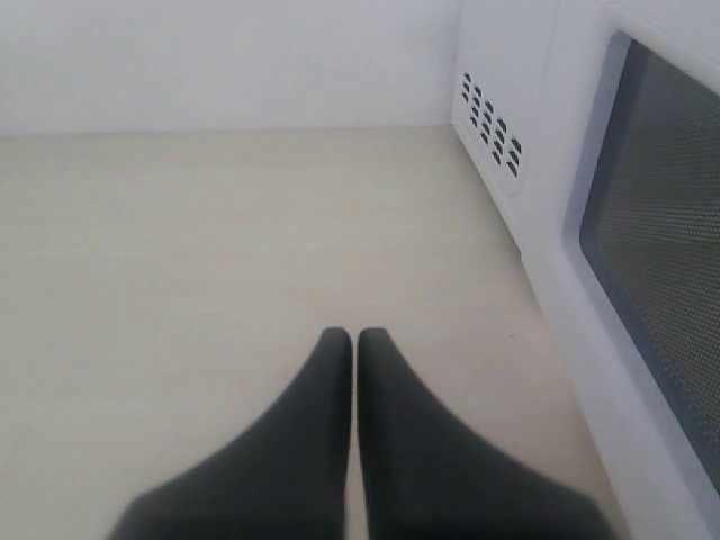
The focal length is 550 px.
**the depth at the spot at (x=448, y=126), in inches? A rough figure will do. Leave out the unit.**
27

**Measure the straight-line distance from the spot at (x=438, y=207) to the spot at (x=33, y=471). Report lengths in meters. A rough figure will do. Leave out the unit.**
0.37

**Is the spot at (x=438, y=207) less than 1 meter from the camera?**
Yes

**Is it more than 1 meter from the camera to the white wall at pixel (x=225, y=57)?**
No

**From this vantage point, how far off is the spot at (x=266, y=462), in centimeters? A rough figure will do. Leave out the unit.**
7

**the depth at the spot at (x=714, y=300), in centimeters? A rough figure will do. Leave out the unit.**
23

